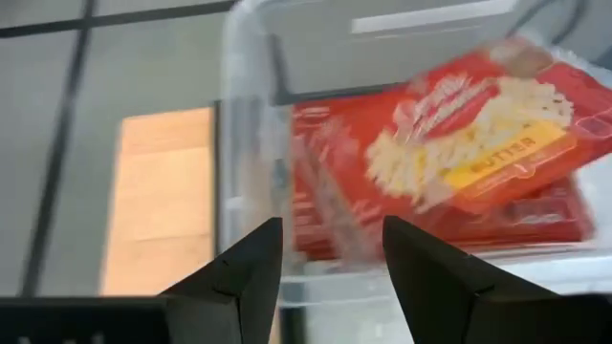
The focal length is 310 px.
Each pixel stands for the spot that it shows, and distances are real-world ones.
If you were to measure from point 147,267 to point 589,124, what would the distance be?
1.156 ft

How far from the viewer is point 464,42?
0.230 metres

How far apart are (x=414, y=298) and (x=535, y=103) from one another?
0.553 feet

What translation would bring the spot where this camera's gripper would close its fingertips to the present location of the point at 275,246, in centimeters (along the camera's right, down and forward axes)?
(-1.9, 0.0, -2.7)

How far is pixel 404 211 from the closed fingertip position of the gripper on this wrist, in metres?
0.089

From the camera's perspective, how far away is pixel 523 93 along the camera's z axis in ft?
0.625

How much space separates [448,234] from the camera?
0.581 feet

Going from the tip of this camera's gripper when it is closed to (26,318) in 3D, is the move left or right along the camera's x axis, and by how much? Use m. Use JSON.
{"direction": "left", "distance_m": 0.043}

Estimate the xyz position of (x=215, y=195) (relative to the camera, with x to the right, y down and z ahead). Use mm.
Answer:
(-91, 20, 305)

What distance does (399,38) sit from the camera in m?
0.224

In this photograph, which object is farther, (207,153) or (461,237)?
(207,153)

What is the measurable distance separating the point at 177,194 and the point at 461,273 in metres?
0.296

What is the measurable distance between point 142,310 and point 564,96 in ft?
0.769

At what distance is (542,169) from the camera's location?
17.3cm

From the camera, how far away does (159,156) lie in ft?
1.075

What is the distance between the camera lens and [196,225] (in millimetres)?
296

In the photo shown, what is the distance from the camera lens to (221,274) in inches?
2.52

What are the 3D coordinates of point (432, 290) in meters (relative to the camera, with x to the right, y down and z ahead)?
(0.029, 0.027, 0.072)

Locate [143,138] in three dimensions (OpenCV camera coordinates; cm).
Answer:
(-18.0, -4.1, 33.8)

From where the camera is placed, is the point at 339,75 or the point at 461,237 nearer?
the point at 461,237

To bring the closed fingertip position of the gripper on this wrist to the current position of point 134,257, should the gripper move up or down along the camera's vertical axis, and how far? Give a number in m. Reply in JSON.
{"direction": "down", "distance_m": 0.060}

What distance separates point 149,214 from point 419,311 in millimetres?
295

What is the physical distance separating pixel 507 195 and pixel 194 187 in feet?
0.868

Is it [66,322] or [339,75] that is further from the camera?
[339,75]

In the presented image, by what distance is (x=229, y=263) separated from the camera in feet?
0.226

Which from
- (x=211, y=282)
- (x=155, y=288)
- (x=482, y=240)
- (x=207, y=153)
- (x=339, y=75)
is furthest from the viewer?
(x=207, y=153)

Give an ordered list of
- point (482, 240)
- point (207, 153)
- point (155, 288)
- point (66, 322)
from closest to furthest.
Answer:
point (66, 322)
point (482, 240)
point (155, 288)
point (207, 153)
